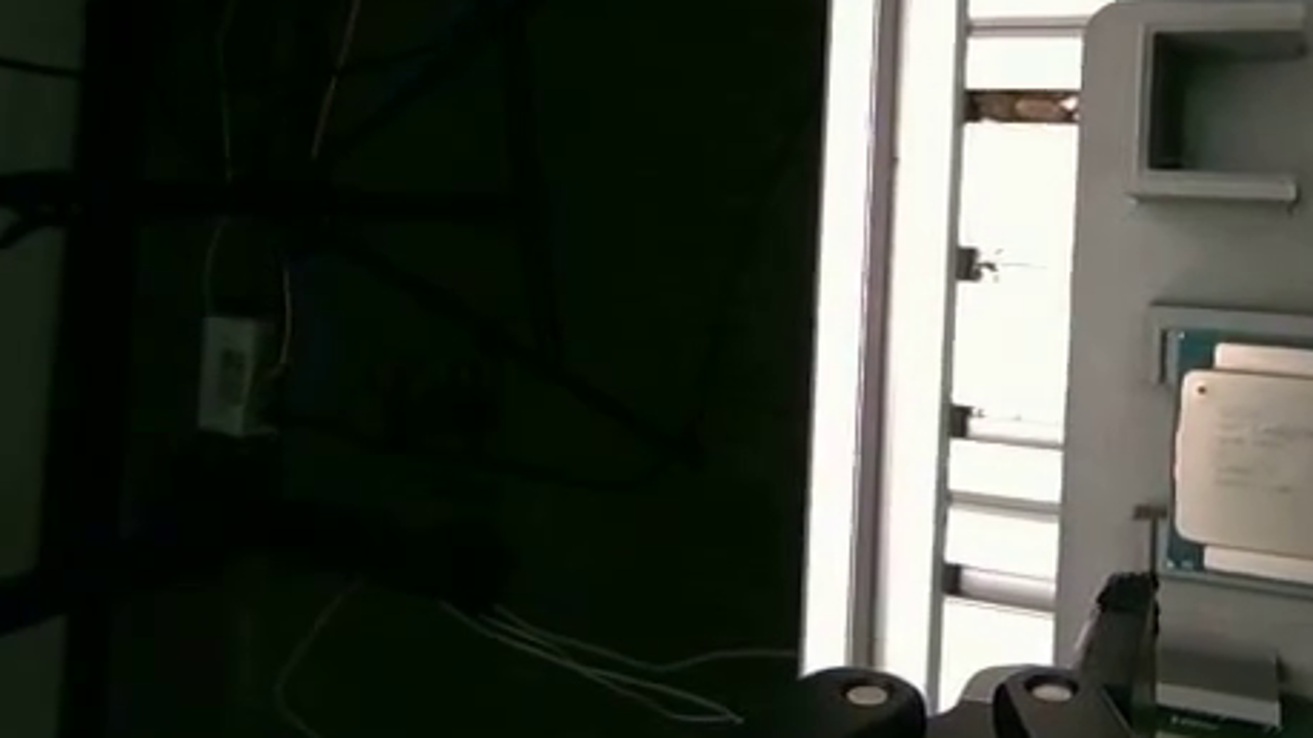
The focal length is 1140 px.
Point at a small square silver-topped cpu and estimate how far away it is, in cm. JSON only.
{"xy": [1285, 459], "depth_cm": 24.4}
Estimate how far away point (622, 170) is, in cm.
141.8
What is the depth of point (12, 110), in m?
1.534
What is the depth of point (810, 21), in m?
1.280
